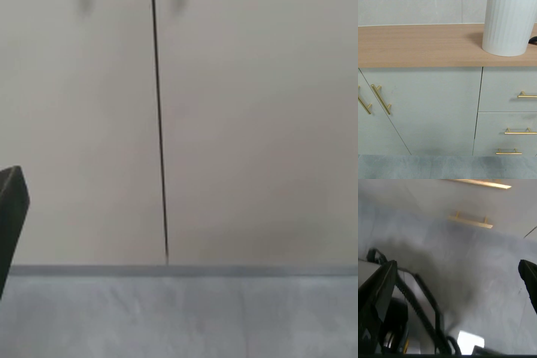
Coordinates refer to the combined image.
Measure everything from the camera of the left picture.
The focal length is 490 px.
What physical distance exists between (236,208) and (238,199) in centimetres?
1.6

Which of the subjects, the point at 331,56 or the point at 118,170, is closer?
the point at 331,56

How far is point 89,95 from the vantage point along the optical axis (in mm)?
468

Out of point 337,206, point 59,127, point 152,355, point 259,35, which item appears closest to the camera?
point 259,35

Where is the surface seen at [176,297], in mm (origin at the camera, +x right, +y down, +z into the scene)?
(-5, 186, 758)

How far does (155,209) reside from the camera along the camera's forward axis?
1.941ft

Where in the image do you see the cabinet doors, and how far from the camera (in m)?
(295, 91), 0.465 m

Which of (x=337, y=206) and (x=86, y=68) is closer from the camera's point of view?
(x=86, y=68)

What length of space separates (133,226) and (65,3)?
0.295 m

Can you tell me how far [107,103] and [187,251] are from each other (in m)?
0.259

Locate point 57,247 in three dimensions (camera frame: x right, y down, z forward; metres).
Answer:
(-0.163, 0.090, 0.646)

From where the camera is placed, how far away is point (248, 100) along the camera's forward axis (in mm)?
473

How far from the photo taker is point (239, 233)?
24.58 inches

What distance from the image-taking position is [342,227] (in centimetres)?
61.7

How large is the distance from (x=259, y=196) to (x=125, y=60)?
231 mm

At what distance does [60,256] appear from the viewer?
66.0cm

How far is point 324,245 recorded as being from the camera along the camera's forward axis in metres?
0.644

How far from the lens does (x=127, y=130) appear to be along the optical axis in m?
0.499
